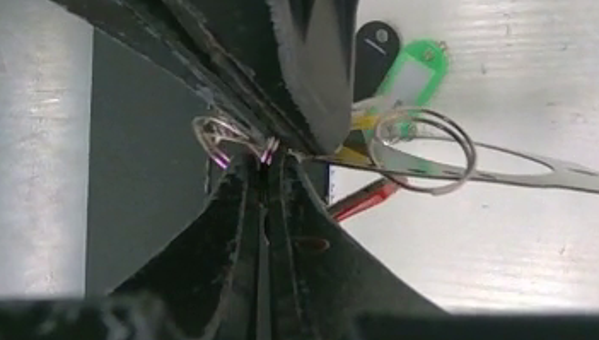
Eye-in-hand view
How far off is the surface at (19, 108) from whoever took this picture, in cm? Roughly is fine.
Around 40 cm.
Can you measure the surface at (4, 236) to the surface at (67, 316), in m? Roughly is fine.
Estimated: 0.41 m.
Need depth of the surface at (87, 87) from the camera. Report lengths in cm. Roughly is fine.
Around 39 cm.
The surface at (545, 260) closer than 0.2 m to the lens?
no
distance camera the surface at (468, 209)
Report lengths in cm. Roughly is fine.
34 cm or so.
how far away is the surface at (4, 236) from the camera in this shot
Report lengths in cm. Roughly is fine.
Depth: 41 cm.
